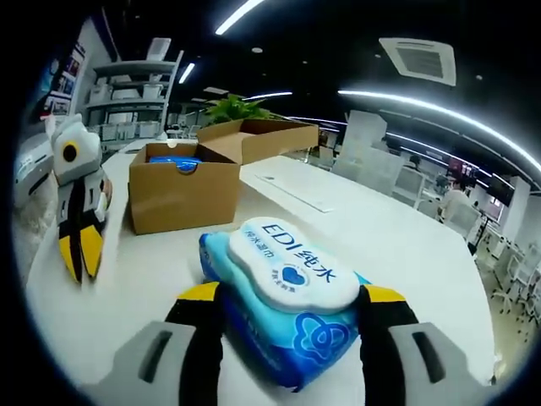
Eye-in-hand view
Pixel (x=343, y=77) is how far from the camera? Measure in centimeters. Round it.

278

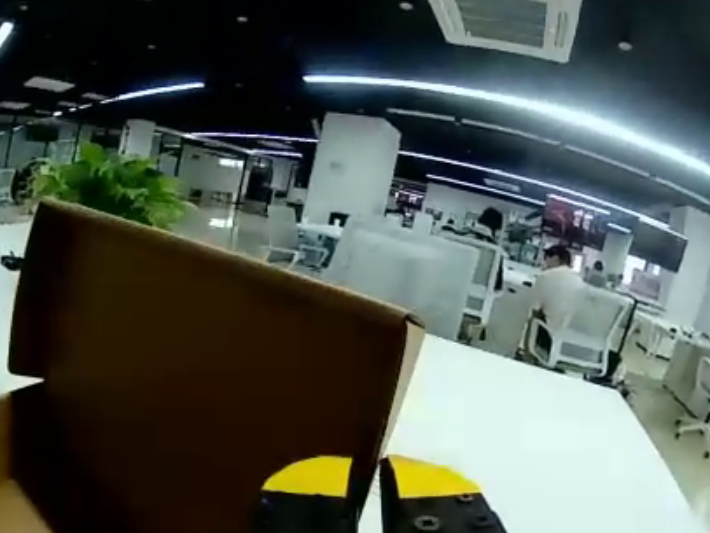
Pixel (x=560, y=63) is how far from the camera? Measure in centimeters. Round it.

226

